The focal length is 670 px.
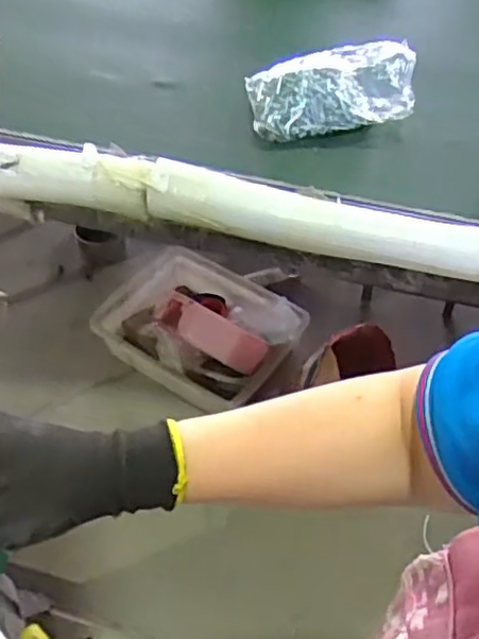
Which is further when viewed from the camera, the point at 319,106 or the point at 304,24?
the point at 304,24

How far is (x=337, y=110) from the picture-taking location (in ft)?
3.431

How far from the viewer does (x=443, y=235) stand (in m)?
0.857

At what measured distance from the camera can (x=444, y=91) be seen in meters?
1.396

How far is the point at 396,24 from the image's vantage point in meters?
1.495

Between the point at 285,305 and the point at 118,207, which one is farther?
the point at 285,305

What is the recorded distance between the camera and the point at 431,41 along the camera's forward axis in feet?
4.700

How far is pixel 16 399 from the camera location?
1738 millimetres

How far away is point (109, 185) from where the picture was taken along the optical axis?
0.918 metres

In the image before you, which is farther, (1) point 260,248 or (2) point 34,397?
(2) point 34,397

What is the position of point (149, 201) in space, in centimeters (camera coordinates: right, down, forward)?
(-12.3, -16.3, 91.8)

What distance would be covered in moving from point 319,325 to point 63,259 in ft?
2.651

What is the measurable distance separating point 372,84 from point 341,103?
0.235 ft

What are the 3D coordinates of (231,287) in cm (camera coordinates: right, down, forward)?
(-2.4, -10.0, 202.1)

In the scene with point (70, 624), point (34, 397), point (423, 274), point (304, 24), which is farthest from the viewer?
point (34, 397)

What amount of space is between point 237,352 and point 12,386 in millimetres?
567

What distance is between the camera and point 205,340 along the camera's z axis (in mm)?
1712

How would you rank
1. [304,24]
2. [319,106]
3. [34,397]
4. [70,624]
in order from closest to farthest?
[319,106]
[70,624]
[304,24]
[34,397]

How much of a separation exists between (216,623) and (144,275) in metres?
1.101

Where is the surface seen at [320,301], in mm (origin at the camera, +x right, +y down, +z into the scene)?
(244, -54, 1996)

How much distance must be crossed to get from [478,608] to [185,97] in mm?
990

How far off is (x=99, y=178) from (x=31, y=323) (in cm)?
100.7

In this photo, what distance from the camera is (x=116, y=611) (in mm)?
1347
